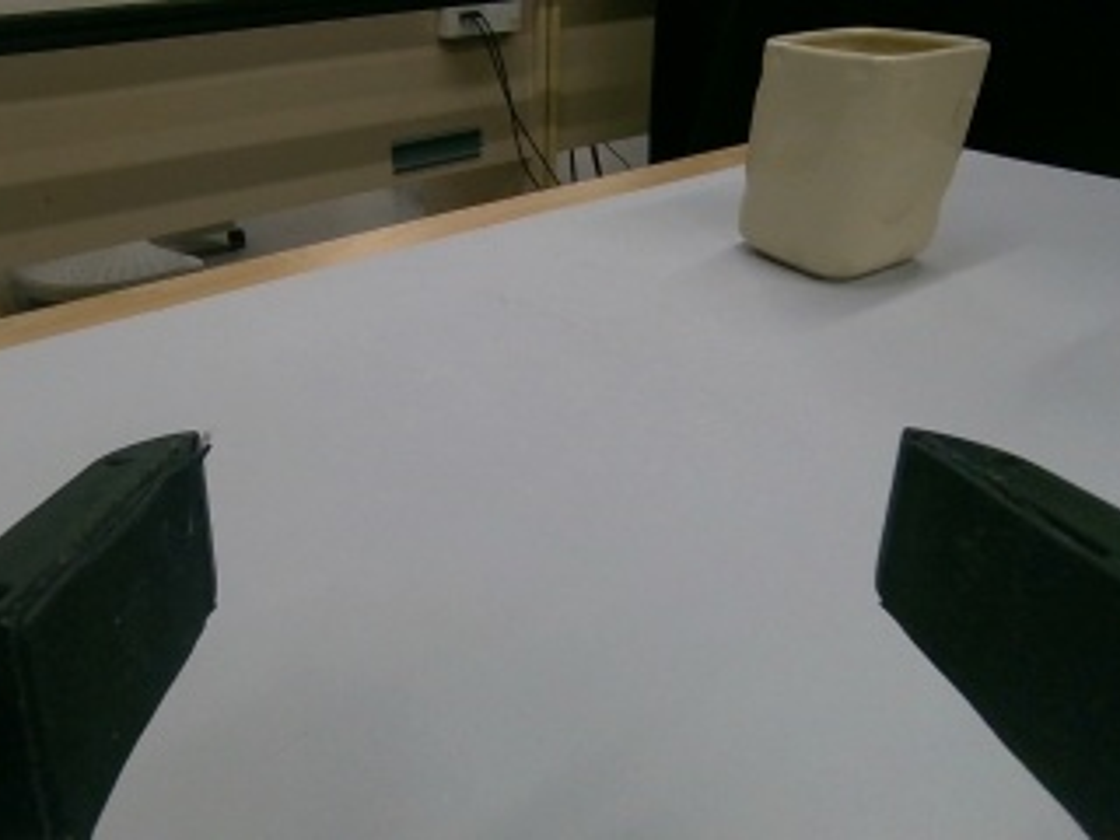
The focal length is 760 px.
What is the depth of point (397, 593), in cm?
22.4
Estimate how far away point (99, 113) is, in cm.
123.7
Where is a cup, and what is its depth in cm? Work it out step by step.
Location: (866, 96)
Endpoints: (750, 132), (953, 167)
Span in the image = √((953 - 750)² + (167 - 132)²) = 206 px
Real span ≈ 9.8 cm
Depth = focal length × real span / span in the image = 760 × 9.8 / 206 = 36.2 cm
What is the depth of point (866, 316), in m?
0.36
